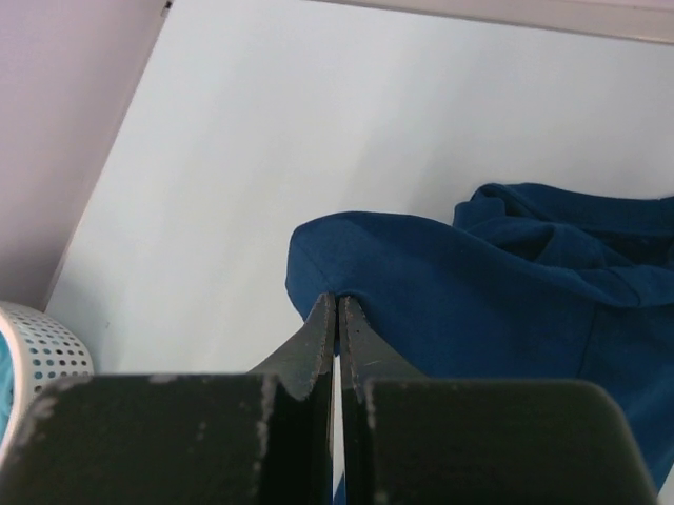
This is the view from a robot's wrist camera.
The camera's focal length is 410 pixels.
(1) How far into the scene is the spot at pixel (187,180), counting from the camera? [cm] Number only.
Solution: 42.3
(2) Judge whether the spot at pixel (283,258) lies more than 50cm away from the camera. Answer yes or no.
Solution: no
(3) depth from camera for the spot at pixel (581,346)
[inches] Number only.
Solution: 8.4
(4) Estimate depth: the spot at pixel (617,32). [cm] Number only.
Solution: 27.9
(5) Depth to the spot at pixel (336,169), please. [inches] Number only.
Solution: 13.9
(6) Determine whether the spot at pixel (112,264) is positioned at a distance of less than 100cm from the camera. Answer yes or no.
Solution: yes
